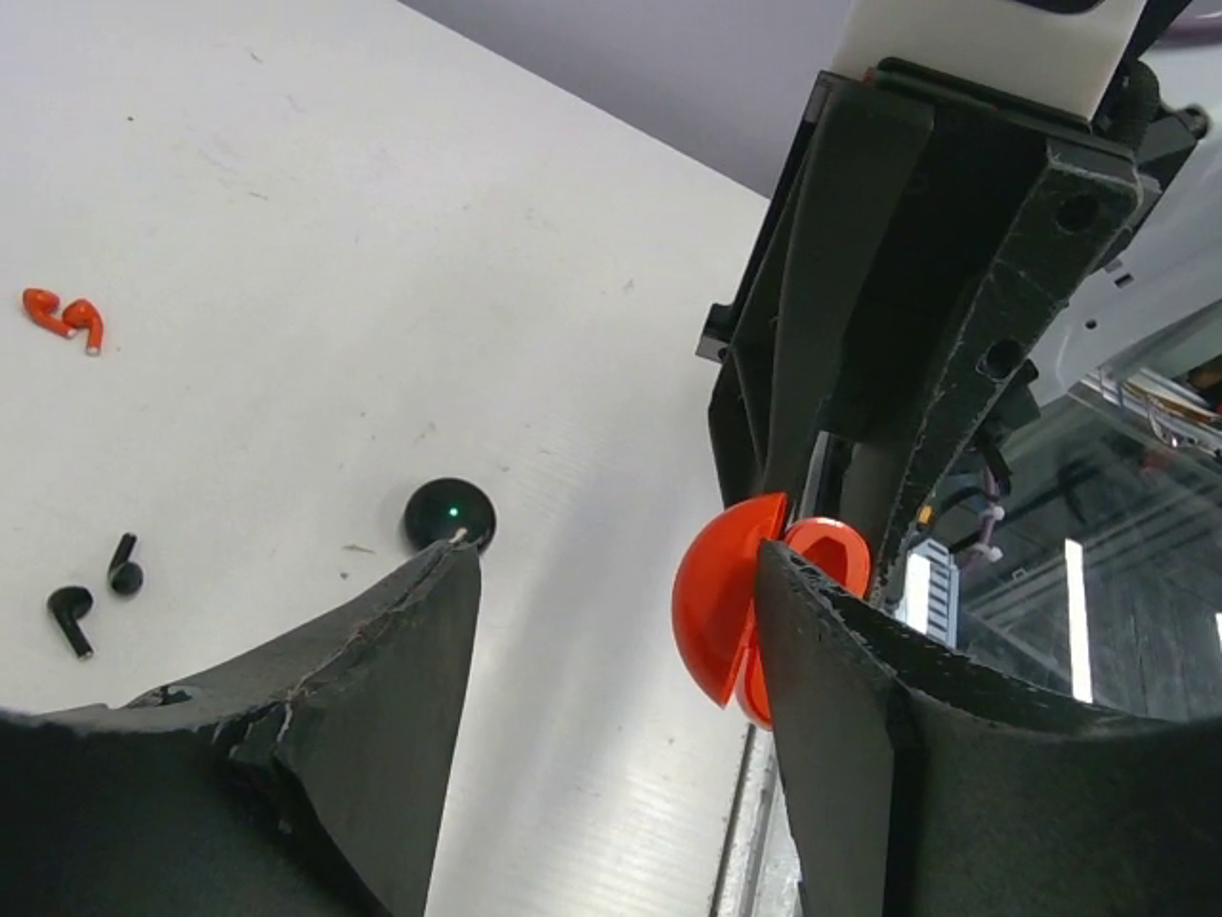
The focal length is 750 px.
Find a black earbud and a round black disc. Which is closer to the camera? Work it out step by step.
Black earbud: pixel (69, 602), depth: about 32.5 cm
Round black disc: pixel (447, 511), depth: about 39.8 cm
Compare the depths: 32.5 < 39.8
Answer: black earbud
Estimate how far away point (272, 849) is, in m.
0.065
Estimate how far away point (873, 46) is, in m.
0.161
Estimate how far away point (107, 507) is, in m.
0.360
